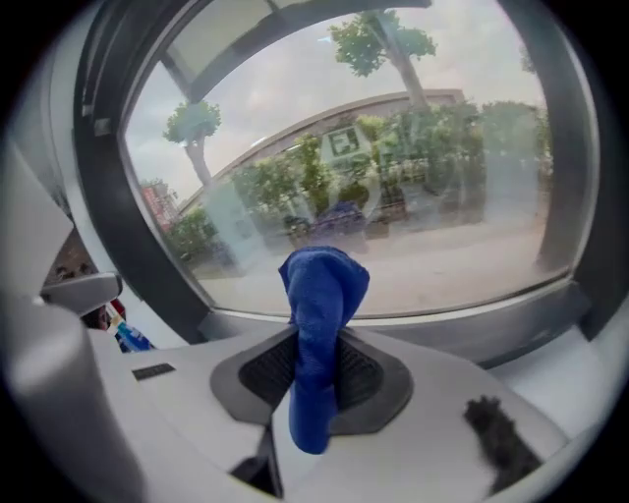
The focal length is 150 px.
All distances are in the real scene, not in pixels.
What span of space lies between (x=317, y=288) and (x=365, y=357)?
0.159ft

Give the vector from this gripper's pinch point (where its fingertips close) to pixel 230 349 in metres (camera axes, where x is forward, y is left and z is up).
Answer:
(-0.047, 0.036, 0.005)

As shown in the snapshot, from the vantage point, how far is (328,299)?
93 millimetres

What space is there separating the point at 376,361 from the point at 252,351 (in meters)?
0.060

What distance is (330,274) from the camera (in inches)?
3.88

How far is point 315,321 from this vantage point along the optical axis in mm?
84

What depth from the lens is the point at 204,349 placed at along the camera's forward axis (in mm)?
54

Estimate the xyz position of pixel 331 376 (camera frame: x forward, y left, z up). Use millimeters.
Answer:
(86, -10, -88)

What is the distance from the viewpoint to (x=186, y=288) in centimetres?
32.8

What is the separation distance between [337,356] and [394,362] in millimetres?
43

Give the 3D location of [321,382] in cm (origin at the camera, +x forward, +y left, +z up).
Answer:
(8.5, -0.3, -9.3)

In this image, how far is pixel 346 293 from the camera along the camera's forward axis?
100 millimetres

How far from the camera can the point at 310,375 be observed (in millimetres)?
86

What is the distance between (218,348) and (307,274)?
0.217 ft

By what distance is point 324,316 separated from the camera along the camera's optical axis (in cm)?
8.6

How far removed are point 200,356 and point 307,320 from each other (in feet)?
0.196

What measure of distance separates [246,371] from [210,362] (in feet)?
0.053

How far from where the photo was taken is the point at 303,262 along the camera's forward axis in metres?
0.100

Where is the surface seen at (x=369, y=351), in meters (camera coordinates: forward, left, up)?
(0.065, -0.026, -0.050)
